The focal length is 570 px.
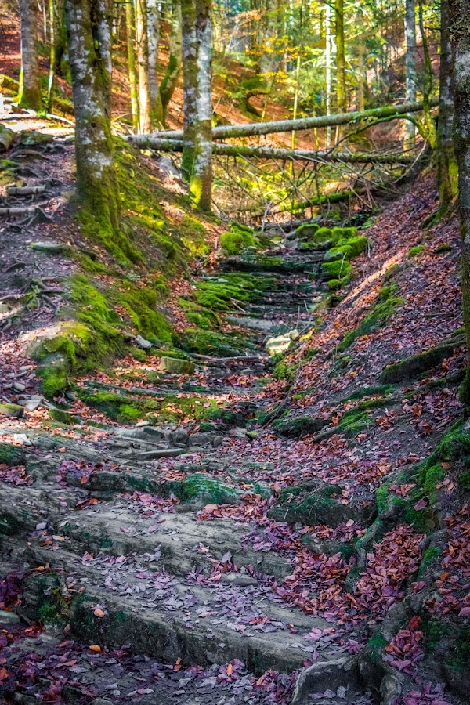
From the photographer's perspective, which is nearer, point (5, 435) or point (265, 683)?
point (265, 683)

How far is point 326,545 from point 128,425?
3.90 m

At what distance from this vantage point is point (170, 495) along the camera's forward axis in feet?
19.3

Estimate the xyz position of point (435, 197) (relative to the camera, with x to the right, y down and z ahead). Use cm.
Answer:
(504, -388, 1441)

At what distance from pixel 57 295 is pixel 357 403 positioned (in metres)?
5.67

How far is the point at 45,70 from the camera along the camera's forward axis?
86.8 ft

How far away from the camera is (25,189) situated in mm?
12680

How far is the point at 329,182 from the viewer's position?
78.4 feet

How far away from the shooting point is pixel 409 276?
979 cm

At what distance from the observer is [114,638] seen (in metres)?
4.17

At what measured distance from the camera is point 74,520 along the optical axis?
520 centimetres

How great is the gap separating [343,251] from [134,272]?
20.2 feet

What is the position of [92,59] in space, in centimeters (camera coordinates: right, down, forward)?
(-279, -573, 1123)

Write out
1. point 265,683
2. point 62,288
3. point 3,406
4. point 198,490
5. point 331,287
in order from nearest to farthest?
1. point 265,683
2. point 198,490
3. point 3,406
4. point 62,288
5. point 331,287

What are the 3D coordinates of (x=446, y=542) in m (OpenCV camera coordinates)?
(1.43, 1.28, 3.87)

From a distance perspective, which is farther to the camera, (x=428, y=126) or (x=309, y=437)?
(x=428, y=126)

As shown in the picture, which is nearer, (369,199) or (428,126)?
(428,126)

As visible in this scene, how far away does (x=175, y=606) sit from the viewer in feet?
14.2

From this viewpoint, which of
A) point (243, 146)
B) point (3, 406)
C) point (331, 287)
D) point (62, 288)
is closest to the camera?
point (3, 406)

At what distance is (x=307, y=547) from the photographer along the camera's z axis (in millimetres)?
4852

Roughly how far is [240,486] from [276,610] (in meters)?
1.77

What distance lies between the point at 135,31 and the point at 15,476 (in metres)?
21.6

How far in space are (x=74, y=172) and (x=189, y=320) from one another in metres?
4.93
